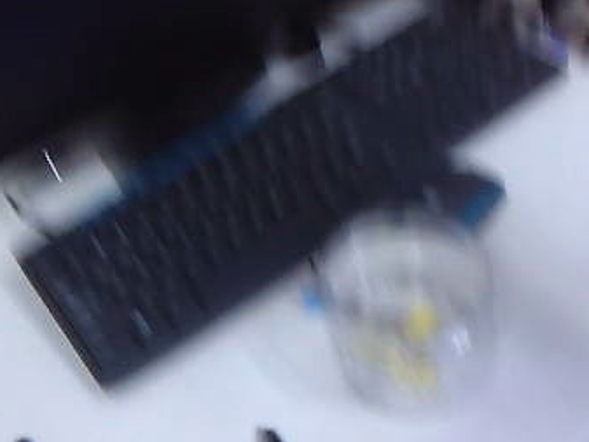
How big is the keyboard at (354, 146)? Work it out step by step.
Physical size ≈ 42.4 cm
Edges: (62, 324), (517, 47)
Size in pixels = √((517 − 62)² + (324 − 47)²) = 533 px
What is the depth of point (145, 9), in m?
0.572
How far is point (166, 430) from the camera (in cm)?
48.5
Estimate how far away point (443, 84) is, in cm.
64.2
